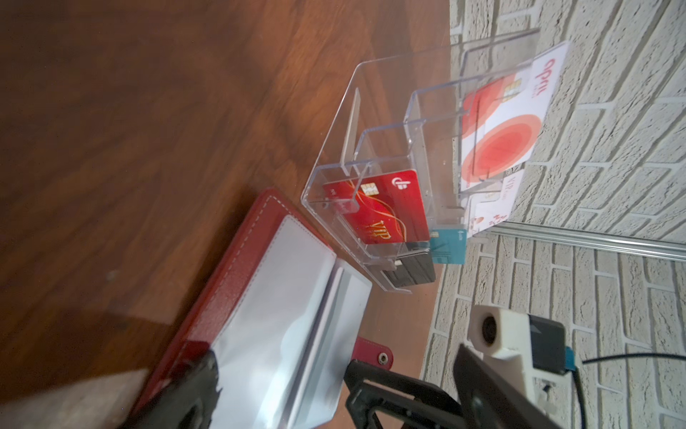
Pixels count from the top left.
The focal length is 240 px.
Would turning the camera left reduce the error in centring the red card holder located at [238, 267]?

yes

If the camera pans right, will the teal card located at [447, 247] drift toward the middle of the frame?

yes

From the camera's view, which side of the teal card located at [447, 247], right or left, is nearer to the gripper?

left

